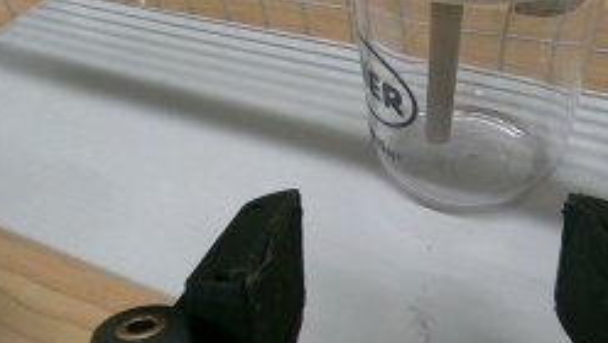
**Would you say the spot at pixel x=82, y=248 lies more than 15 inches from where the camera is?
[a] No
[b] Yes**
[a]

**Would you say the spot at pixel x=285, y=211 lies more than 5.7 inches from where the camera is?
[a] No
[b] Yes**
[a]

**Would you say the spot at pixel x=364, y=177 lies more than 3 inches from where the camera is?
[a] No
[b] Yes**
[b]

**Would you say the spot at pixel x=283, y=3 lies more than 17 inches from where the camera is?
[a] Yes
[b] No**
[b]

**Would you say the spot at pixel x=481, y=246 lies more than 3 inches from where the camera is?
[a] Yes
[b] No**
[a]

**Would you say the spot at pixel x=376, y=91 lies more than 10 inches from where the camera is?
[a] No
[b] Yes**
[a]

